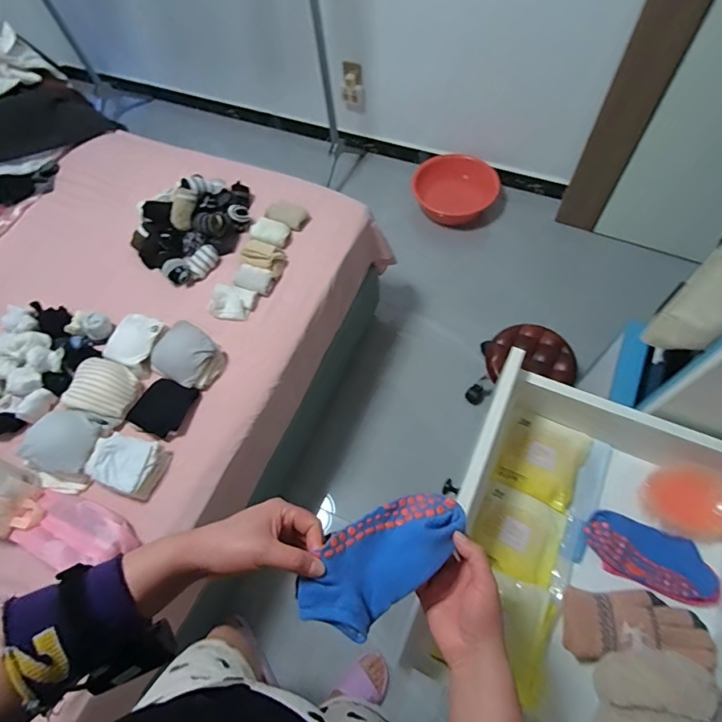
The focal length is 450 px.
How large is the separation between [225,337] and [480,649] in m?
0.878

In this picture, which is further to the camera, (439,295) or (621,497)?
(439,295)

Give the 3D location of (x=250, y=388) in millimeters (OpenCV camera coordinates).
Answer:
(-260, 64, 1060)

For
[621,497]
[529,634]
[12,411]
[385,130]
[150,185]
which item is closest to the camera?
[529,634]

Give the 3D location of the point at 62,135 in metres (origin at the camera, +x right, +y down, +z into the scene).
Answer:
(-0.973, -0.735, 1.472)

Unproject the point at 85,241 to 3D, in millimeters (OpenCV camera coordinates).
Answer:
(-836, -363, 1365)

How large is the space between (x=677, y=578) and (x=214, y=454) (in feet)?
2.828

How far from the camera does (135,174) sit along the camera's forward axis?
1.453m

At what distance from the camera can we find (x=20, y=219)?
4.469ft

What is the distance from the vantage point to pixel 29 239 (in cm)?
135.4

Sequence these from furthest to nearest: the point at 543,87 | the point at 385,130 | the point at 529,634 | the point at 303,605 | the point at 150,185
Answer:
the point at 385,130 > the point at 543,87 > the point at 150,185 > the point at 529,634 > the point at 303,605

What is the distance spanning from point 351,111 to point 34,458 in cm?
186.7

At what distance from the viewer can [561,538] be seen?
71.6 centimetres

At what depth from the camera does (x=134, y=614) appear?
382 millimetres

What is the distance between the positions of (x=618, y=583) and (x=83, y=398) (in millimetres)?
1097

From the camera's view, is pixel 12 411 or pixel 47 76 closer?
pixel 12 411

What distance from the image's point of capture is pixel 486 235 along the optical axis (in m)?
1.934

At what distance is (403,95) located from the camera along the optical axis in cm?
194.6

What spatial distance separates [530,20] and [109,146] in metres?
1.497

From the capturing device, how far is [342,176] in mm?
2172

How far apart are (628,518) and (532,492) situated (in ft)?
0.494

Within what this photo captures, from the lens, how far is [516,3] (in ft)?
5.028

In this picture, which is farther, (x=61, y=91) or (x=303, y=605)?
(x=61, y=91)
